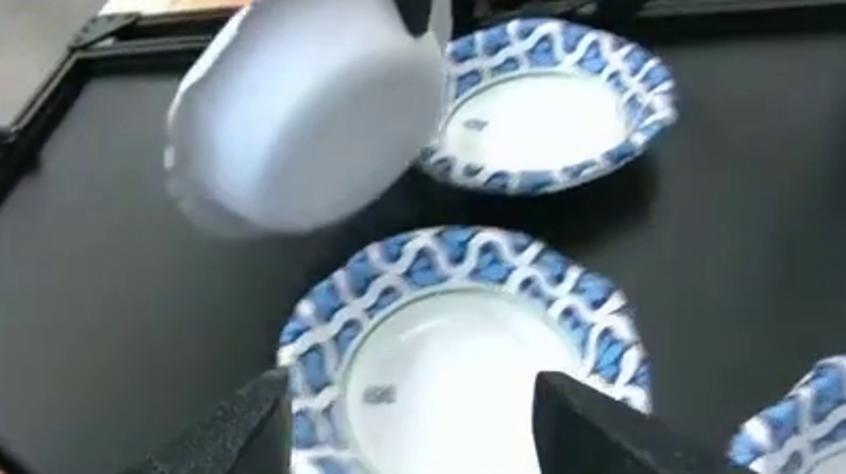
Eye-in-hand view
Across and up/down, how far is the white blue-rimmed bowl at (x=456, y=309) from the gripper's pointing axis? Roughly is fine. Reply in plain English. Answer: It's 50 millimeters right and 96 millimeters down.
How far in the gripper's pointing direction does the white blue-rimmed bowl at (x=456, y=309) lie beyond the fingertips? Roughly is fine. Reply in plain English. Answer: Approx. 273 millimeters.
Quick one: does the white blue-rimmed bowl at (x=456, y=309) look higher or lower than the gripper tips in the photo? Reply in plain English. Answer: In the photo, the white blue-rimmed bowl at (x=456, y=309) appears higher than the gripper tips.
